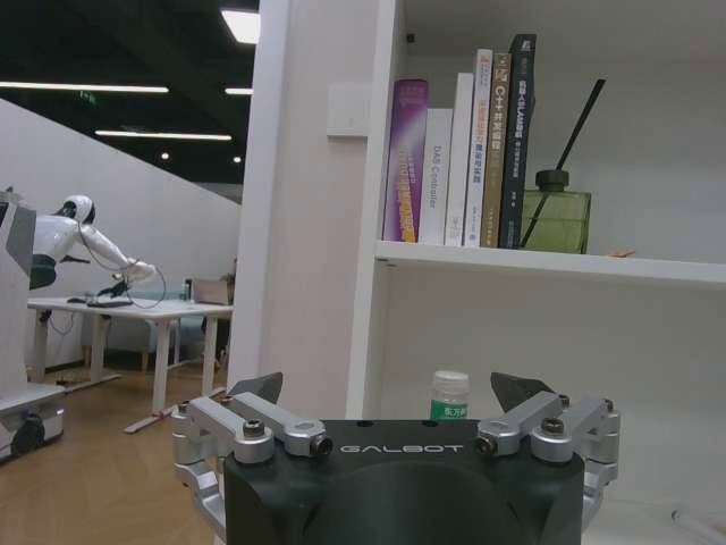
Input: At what distance from the camera does point column 217, row 118 appear?
Output: It's roughly 6.044 meters from the lens.
Input: At what distance from the camera does point column 6, row 302 appear?
Output: It's roughly 2.103 meters from the lens.
Input: At what distance from the camera does point column 7, row 301 appear?
Output: It's roughly 2.110 meters from the lens.
Input: At what distance from the camera does point column 424, row 317 appear?
Output: It's roughly 0.710 meters from the lens.
